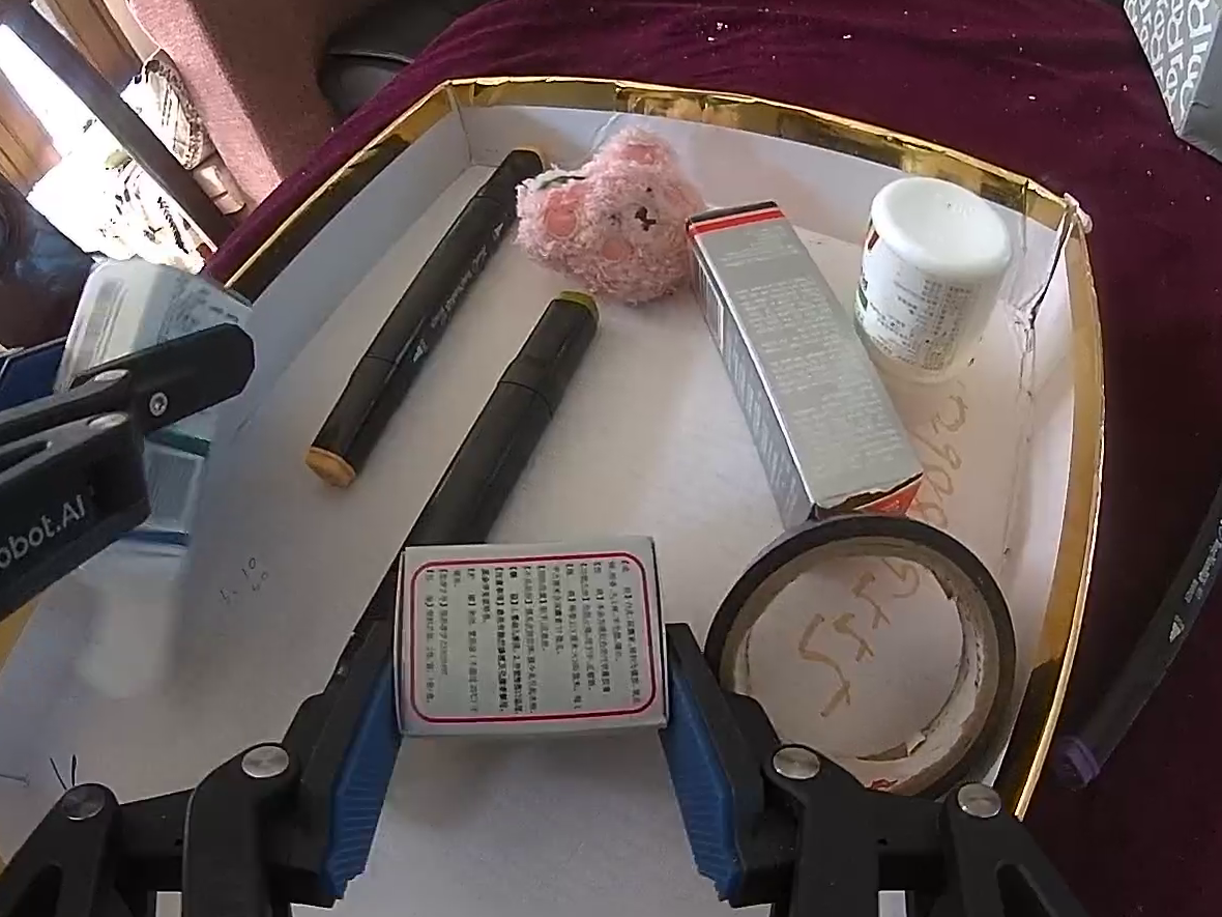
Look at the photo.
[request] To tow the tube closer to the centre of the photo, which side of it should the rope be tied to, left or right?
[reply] right
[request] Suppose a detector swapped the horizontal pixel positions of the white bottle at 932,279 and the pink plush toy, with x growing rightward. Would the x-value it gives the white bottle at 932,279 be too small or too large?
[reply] too small
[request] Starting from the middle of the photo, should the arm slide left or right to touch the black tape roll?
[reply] right
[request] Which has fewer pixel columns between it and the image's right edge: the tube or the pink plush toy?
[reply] the pink plush toy
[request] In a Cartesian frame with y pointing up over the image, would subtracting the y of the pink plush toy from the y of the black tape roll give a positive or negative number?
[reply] negative
